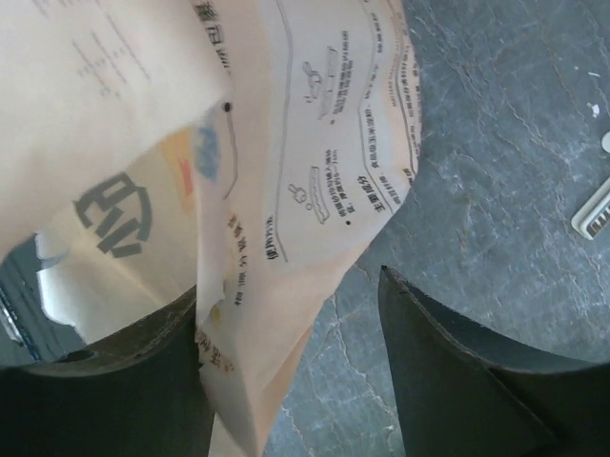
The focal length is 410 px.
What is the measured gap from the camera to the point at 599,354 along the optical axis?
31.6cm

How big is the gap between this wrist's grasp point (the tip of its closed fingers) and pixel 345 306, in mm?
161

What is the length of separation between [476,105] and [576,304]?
170 millimetres

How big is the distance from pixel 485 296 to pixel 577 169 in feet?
0.36

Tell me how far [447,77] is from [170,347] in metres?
0.25

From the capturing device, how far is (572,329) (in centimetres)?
31.0

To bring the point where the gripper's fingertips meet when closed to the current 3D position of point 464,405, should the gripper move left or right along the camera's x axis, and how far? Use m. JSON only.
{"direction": "right", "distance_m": 0.027}

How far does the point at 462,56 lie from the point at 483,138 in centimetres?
5.5

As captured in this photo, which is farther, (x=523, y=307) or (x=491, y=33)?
(x=523, y=307)

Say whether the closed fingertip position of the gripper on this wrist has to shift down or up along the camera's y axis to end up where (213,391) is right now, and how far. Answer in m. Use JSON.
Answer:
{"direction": "down", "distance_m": 0.029}

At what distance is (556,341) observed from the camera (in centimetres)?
31.3

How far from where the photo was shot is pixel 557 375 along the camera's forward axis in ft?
0.14

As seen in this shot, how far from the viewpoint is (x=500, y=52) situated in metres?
0.26

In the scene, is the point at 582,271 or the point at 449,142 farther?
the point at 582,271

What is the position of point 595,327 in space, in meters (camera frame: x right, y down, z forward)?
(0.224, 0.077, 0.310)

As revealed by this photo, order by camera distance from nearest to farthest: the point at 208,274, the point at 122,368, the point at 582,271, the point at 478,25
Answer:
1. the point at 122,368
2. the point at 208,274
3. the point at 478,25
4. the point at 582,271

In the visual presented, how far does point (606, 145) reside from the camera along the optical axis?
275 millimetres

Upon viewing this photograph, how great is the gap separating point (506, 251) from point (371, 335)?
0.12 meters

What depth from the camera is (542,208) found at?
288mm

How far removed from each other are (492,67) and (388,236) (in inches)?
5.14

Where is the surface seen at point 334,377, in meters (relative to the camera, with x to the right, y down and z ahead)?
(0.023, 0.116, 0.317)

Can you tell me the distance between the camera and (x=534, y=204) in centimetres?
28.7

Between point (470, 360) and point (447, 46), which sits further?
point (447, 46)

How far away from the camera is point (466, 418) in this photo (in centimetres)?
6.8

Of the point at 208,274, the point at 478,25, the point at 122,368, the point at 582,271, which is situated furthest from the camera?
the point at 582,271

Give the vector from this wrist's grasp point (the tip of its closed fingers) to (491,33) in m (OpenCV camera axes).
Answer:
(0.120, -0.143, 0.111)

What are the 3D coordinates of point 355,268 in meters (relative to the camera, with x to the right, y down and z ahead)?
(0.037, 0.029, 0.295)
